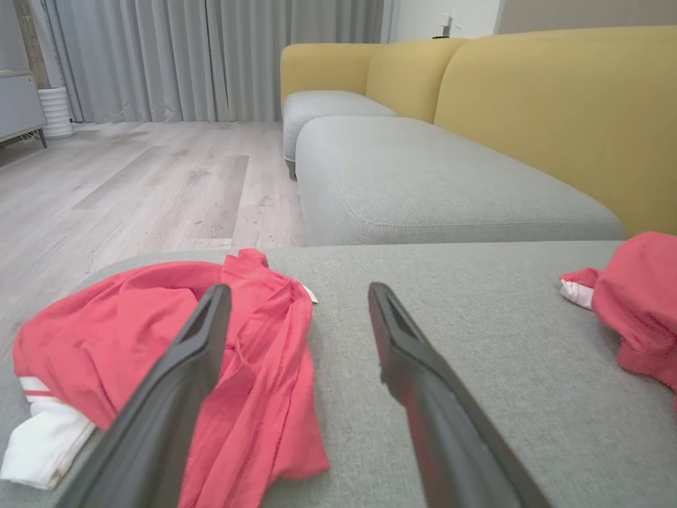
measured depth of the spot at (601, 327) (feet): 1.0
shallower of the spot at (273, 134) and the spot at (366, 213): spot at (366, 213)
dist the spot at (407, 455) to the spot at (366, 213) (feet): 1.6
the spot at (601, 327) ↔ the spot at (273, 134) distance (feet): 9.6
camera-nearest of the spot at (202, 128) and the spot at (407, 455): spot at (407, 455)
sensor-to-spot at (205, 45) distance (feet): 10.2
